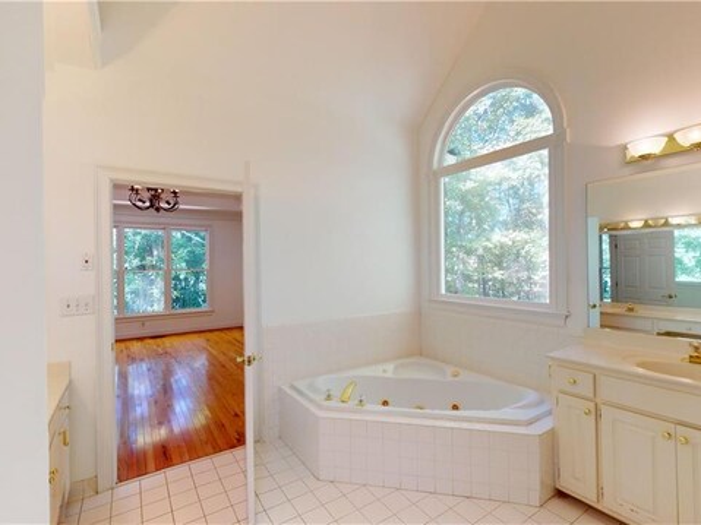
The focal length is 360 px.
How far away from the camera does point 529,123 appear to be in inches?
107

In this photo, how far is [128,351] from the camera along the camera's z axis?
17.4 feet

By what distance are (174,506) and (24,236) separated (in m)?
2.34

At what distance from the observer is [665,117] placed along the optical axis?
201cm

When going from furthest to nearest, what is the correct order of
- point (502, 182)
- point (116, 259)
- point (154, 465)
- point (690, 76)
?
1. point (116, 259)
2. point (502, 182)
3. point (154, 465)
4. point (690, 76)

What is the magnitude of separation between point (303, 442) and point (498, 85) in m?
3.06

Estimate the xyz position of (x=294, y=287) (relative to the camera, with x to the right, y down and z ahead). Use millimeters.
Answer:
(-445, 199, 2882)

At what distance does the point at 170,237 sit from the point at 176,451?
15.0 feet

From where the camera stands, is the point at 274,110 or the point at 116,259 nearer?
the point at 274,110

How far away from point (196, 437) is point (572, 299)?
2927 mm

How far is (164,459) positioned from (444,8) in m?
3.88

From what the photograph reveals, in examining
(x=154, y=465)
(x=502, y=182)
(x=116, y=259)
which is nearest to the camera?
(x=154, y=465)

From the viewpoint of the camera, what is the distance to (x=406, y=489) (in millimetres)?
2149

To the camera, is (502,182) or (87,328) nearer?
(87,328)

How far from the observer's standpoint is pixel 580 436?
1908 millimetres

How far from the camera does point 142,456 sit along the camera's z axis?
2534 millimetres

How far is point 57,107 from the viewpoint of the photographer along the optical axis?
205cm

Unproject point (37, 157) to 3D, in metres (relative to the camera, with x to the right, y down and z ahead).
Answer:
(-0.27, -0.09, 0.31)

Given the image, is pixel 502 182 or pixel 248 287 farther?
pixel 502 182

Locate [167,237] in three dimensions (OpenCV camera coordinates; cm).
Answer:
(-321, -44, 632)

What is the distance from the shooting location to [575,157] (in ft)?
7.84

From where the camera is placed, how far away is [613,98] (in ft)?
7.25

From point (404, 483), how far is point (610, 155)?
7.75 ft
